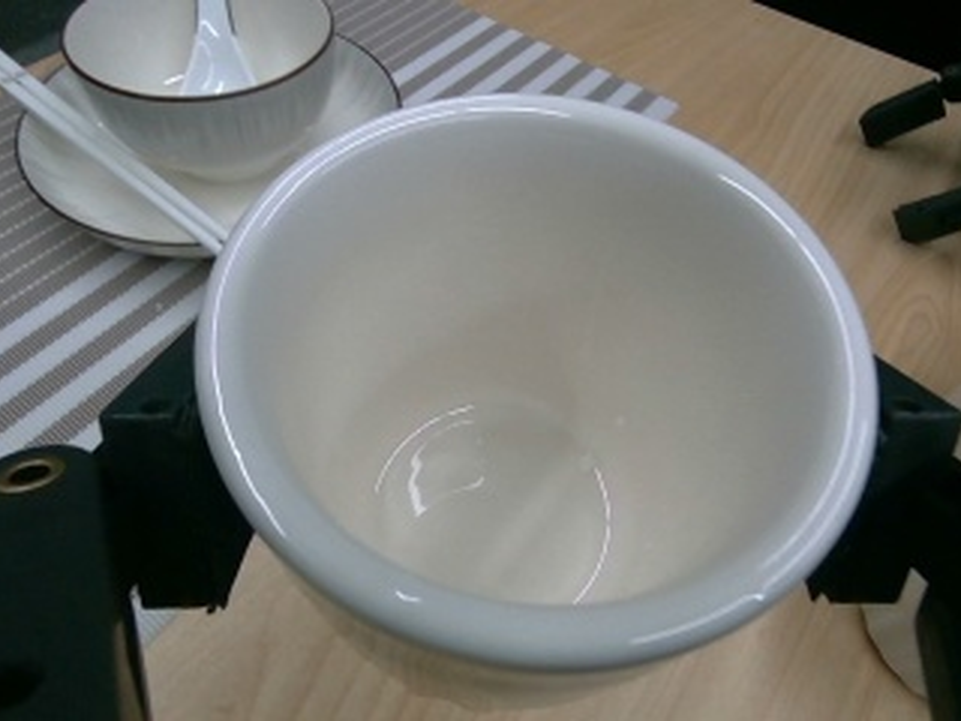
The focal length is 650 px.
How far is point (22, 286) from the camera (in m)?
0.291
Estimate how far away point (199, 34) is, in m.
0.313
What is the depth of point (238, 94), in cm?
25.8
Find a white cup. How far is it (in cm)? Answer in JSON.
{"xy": [533, 392], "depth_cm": 12.9}
